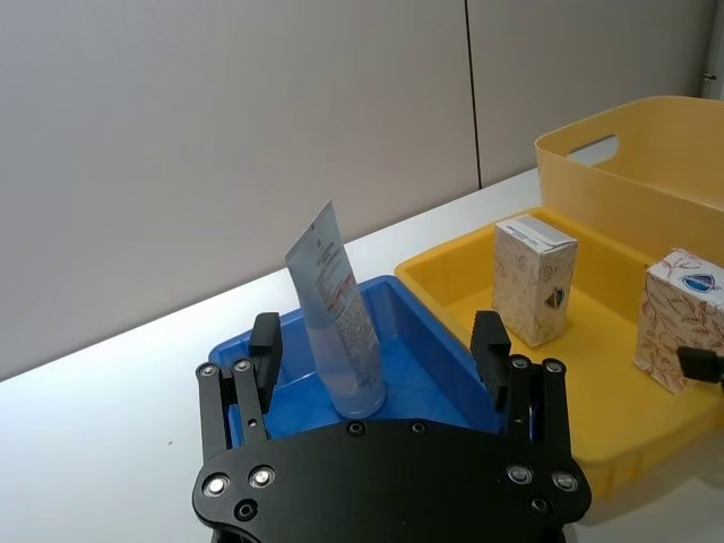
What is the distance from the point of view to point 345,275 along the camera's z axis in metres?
0.338

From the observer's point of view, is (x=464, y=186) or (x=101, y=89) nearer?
(x=101, y=89)

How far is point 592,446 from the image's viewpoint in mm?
238

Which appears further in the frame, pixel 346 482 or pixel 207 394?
pixel 207 394

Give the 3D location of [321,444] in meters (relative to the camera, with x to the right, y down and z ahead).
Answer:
(-0.010, 0.045, 0.117)

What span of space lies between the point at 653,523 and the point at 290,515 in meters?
0.271

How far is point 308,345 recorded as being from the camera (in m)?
0.411

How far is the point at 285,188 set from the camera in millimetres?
565

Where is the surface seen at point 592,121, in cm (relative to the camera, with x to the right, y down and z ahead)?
(26.3, -17.2, 50.3)

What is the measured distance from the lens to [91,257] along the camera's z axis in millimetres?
503

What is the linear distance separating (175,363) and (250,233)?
183mm

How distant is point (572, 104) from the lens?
27.44 inches

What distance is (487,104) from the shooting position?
2.083 ft

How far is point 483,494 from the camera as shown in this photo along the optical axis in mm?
103

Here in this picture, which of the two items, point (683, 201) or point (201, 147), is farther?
point (201, 147)

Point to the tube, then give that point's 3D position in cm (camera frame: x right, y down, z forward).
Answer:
(338, 327), at (-1.6, 4.0, 32.3)

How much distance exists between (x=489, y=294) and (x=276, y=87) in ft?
1.079

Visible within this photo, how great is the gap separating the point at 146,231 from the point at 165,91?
6.26 inches
